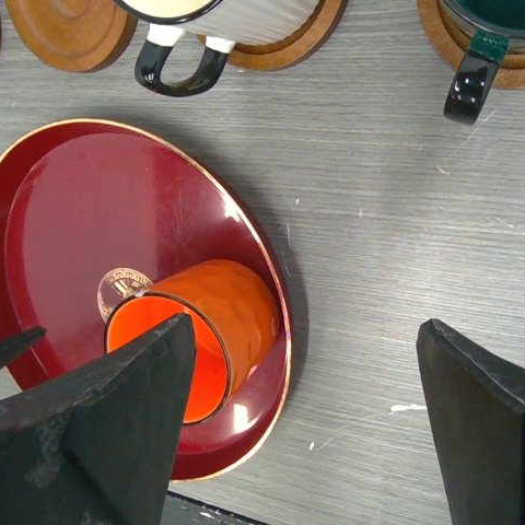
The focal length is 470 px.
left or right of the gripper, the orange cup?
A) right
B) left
B
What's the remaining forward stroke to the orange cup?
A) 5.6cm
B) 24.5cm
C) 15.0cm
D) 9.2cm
D
